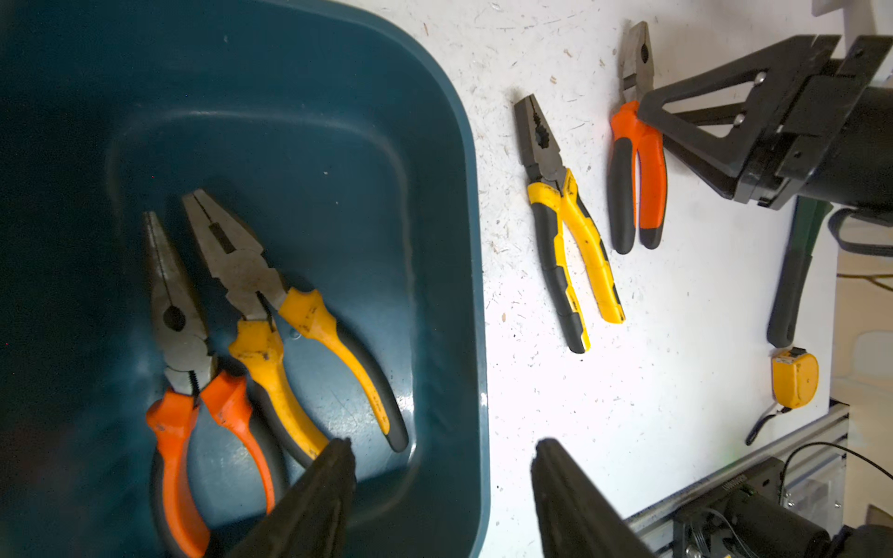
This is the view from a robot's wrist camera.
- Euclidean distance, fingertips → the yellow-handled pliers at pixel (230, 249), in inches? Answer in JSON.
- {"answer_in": 5.0}
